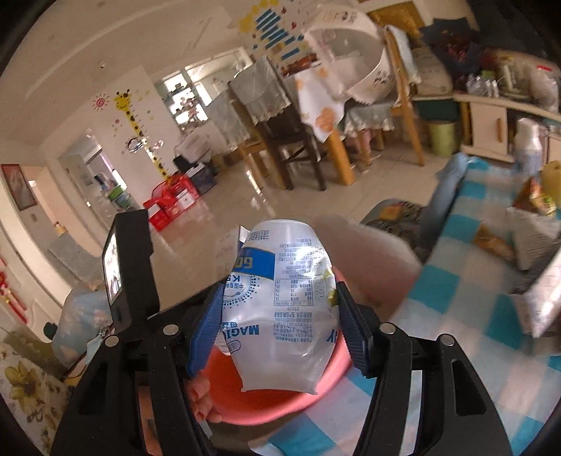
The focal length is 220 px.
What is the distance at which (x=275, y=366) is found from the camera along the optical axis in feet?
0.294

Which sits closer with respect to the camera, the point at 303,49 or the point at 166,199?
the point at 303,49

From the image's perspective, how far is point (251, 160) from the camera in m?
2.021

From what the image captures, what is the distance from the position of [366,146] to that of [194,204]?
2.213m

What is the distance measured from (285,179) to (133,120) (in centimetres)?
249.0

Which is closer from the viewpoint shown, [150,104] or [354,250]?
[354,250]

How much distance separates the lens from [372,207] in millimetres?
1085

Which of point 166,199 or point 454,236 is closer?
point 454,236

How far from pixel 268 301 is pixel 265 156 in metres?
2.174

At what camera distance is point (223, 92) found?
4.055ft

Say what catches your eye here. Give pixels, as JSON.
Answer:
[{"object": "red basin", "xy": [267, 396]}]

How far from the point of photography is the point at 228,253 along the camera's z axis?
0.510 feet

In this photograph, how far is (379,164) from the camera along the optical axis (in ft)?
4.517

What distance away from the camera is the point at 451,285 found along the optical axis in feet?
0.637

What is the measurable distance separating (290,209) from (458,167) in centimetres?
117.9

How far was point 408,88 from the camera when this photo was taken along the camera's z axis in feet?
2.995

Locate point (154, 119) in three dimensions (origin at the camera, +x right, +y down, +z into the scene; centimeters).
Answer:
(-183.8, -162.4, 240.6)

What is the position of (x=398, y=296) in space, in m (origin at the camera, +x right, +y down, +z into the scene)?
(0.166, 0.091, 0.266)
